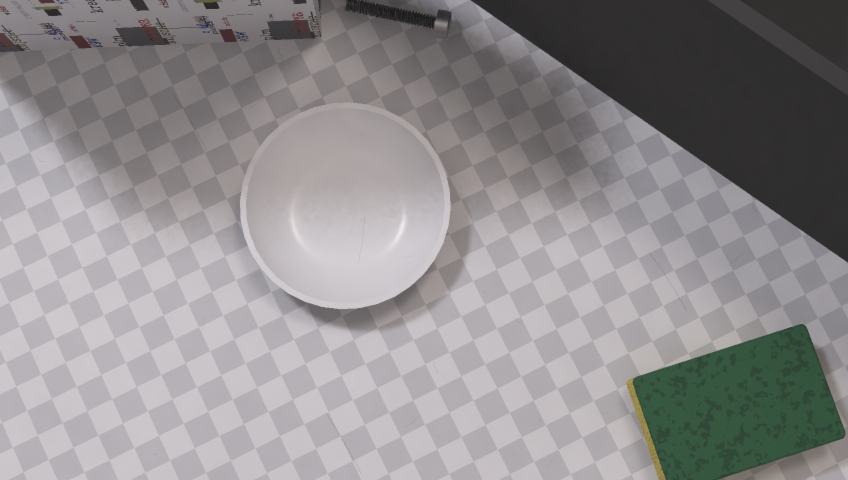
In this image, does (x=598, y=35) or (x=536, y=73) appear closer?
(x=598, y=35)

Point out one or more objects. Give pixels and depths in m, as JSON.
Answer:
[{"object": "bolt", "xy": [404, 16], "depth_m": 0.658}]

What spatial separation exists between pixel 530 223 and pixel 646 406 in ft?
0.368

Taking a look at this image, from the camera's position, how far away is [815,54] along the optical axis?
1.604 feet

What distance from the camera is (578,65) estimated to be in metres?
0.651

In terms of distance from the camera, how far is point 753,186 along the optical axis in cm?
63.9

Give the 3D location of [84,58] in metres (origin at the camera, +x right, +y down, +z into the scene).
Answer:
(-0.181, -0.097, 0.664)

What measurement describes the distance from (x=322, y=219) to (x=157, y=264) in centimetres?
8.9

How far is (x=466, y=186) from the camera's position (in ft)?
2.144

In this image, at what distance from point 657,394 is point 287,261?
0.197m

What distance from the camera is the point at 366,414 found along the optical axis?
63.4 centimetres

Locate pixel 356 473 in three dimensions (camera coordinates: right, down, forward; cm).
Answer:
(-3.4, 11.8, 62.9)

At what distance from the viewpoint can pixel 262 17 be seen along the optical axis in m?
0.631

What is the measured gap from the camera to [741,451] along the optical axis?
0.606m

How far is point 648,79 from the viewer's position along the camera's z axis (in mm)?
605

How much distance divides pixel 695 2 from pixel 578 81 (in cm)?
16.5
